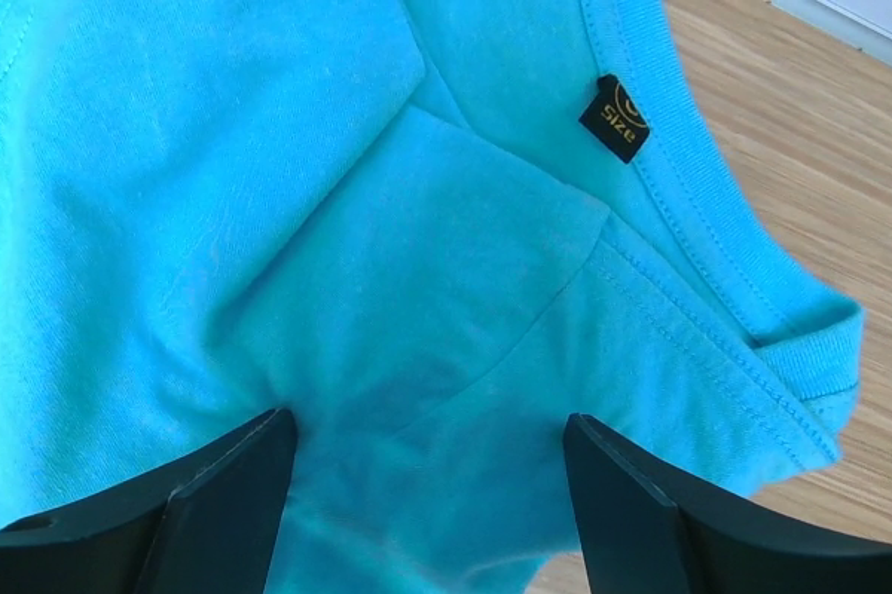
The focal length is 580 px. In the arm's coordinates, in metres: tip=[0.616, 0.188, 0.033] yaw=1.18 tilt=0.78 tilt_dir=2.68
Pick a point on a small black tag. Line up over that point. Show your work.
Small black tag: at (613, 118)
Going straight down, the gripper lands at: (423, 424)
Offset right in the picture ≈ 0.047 m
Offset up in the picture ≈ 0.078 m
Picture right, in the arm's axes = (cos(yaw), sin(yaw)) = (cos(1.18), sin(1.18)) = (0.381, 0.925)
Picture up, in the arm's axes = (-sin(yaw), cos(yaw)) = (-0.925, 0.381)
Move = offset right · picture right + offset up · picture up = 0.047 · (0.381, 0.925) + 0.078 · (-0.925, 0.381) = (-0.054, 0.073) m
New position = tip + move = (0.616, 0.188) + (-0.054, 0.073) = (0.562, 0.261) m
Distance to move = √((-0.054)² + 0.073²) = 0.091 m
Lined up before the move (within 0.02 m)? 0.091 ≥ 0.02, so no
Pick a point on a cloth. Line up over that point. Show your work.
Cloth: at (345, 214)
Going straight down, the gripper lands at: (423, 424)
Offset right in the picture ≈ -0.019 m
Offset up in the picture ≈ 0.053 m
Picture right, in the arm's axes = (cos(yaw), sin(yaw)) = (cos(1.18), sin(1.18)) = (0.381, 0.925)
Picture up, in the arm's axes = (-sin(yaw), cos(yaw)) = (-0.925, 0.381)
Move = offset right · picture right + offset up · picture up = -0.019 · (0.381, 0.925) + 0.053 · (-0.925, 0.381) = (-0.056, 0.003) m
New position = tip + move = (0.616, 0.188) + (-0.056, 0.003) = (0.560, 0.191) m
Distance to move = √((-0.056)² + 0.003²) = 0.056 m
Lined up before the move (within 0.02 m)? 0.056 ≥ 0.02, so no
